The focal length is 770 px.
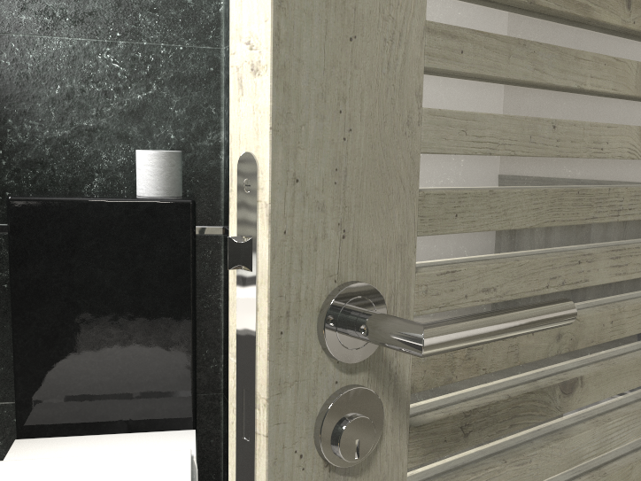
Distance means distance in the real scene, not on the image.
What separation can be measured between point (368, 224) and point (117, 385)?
185cm

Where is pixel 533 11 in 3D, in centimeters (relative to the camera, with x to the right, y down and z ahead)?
(20, -21, 70)

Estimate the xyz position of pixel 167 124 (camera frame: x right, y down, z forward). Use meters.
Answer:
(-0.46, -0.35, 2.44)

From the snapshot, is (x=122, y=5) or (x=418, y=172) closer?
(x=418, y=172)

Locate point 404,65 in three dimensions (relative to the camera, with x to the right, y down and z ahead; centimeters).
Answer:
(6, -13, 58)

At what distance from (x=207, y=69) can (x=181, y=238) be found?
1.82 ft

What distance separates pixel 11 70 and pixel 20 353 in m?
0.82

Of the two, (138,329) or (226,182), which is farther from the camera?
(226,182)

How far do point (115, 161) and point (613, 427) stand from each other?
1.90 m

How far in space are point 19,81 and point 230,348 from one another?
203 centimetres

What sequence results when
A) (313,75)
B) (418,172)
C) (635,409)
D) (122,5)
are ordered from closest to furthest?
(313,75), (418,172), (635,409), (122,5)

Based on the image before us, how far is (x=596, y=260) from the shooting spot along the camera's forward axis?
78 centimetres

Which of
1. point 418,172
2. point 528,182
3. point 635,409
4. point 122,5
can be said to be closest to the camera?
point 418,172

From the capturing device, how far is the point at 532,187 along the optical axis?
73 cm

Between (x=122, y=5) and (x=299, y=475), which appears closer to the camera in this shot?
(x=299, y=475)

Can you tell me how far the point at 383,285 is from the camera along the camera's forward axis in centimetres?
60

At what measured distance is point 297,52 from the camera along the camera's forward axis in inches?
20.7

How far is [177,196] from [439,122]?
5.81 ft

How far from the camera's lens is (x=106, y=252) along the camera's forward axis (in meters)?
2.22

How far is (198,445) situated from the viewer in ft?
8.47

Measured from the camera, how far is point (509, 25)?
684 mm

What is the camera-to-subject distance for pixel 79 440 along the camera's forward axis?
2188 mm

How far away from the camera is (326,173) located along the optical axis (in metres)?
0.55
